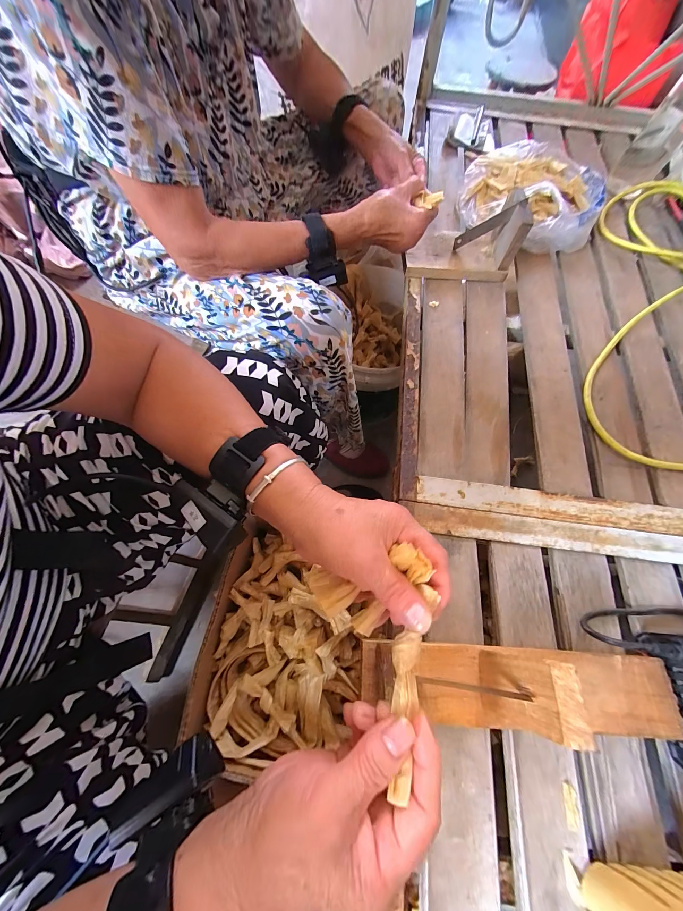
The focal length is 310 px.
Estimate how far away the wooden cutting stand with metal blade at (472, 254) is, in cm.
46.2
